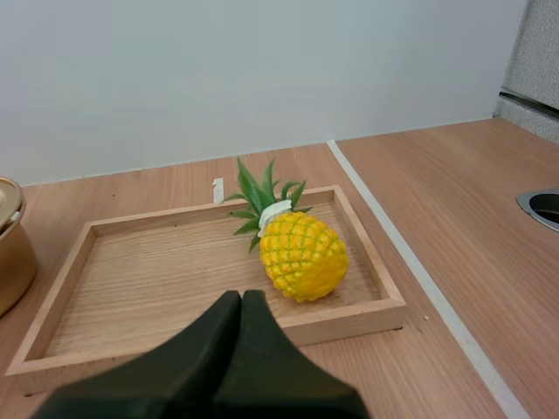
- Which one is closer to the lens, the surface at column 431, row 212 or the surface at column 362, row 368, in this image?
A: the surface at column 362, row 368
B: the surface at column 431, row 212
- A
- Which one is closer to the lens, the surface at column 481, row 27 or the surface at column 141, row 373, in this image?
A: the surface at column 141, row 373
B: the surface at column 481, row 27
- A
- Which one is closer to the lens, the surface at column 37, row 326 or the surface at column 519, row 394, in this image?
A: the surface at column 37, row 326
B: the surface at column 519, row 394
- B
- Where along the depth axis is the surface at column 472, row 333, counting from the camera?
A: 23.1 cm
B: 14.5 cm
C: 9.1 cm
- A
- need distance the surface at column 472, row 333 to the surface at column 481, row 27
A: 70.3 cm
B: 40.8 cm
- B
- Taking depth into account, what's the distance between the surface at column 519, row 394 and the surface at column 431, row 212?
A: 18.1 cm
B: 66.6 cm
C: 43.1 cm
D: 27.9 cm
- A
